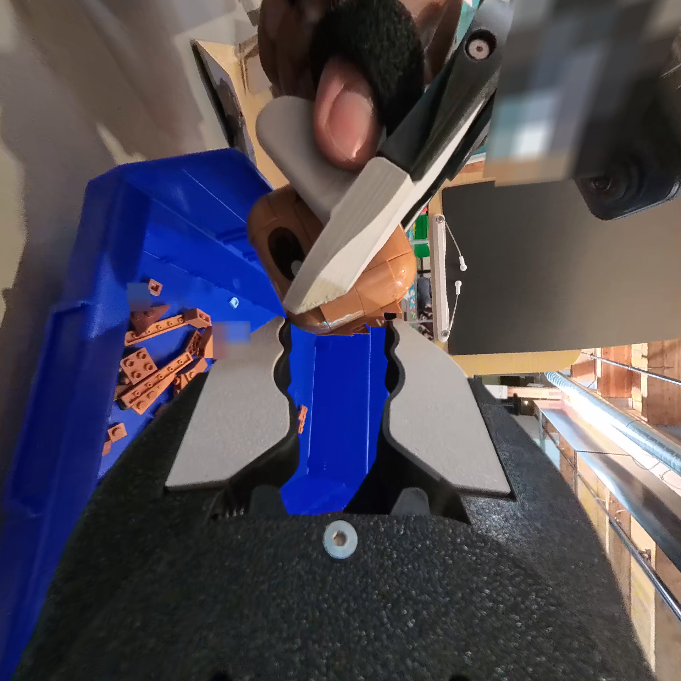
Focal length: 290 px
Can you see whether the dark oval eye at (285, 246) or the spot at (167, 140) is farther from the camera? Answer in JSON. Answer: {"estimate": "spot at (167, 140)"}
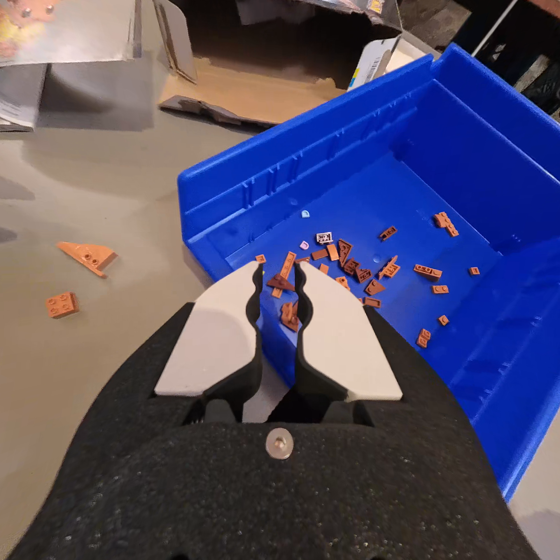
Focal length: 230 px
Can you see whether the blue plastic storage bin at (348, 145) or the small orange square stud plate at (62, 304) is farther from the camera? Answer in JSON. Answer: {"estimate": "blue plastic storage bin"}
